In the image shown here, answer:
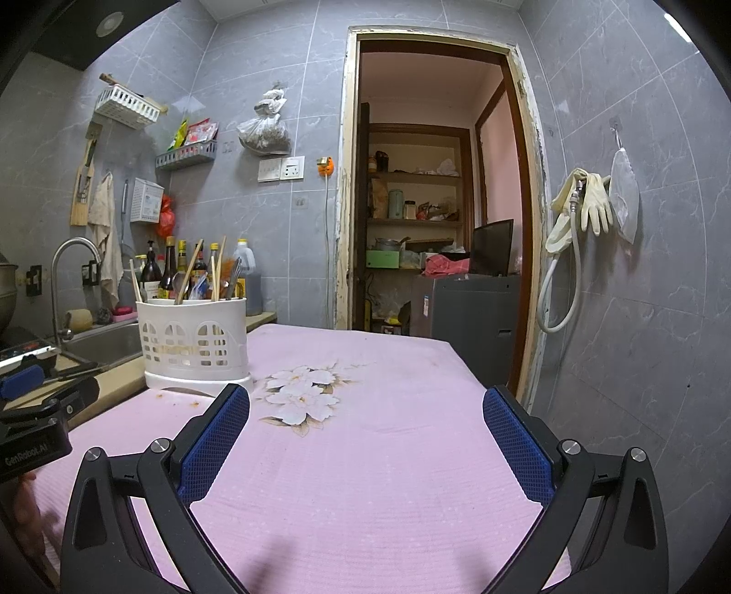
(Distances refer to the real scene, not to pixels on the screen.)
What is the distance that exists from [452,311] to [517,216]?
2.142 ft

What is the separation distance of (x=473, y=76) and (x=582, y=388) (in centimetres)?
205.0

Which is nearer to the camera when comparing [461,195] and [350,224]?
[350,224]

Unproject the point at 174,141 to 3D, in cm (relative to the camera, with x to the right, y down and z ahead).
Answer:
(-73.7, -63.9, 77.7)

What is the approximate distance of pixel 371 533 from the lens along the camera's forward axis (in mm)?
143

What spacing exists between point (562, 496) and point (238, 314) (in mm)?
365

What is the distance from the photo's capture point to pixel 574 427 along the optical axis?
27.24 inches

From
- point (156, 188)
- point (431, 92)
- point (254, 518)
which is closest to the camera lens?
point (254, 518)

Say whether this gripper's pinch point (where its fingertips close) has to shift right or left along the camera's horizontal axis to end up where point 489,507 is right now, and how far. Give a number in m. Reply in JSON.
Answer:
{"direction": "right", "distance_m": 0.096}

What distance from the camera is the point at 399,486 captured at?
0.193 m

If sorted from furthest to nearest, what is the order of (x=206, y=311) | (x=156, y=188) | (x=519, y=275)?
1. (x=519, y=275)
2. (x=156, y=188)
3. (x=206, y=311)

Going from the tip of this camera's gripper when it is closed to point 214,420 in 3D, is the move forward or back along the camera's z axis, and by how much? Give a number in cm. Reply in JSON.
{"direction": "back", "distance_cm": 4.8}

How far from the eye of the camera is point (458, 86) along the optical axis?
158.2 centimetres

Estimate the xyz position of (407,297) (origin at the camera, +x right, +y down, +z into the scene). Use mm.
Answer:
(351, -59, 2193)

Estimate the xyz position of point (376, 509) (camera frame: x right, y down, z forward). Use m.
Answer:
(0.010, 0.150, 0.167)

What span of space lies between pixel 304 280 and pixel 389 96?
6.502 ft

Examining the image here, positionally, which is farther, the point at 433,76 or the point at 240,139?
the point at 433,76

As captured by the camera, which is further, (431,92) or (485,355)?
(431,92)

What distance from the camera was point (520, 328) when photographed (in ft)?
3.244

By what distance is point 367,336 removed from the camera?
65.8cm

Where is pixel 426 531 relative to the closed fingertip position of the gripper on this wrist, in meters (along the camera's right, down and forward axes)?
(0.043, 0.118, 0.014)

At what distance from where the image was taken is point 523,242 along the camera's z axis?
37.78 inches

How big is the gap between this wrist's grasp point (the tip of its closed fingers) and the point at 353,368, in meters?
0.341

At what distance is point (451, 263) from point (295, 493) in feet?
6.104

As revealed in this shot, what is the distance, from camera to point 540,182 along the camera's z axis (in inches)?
31.86

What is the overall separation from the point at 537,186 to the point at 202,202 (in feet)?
4.165

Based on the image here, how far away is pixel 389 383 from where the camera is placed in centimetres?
40.8
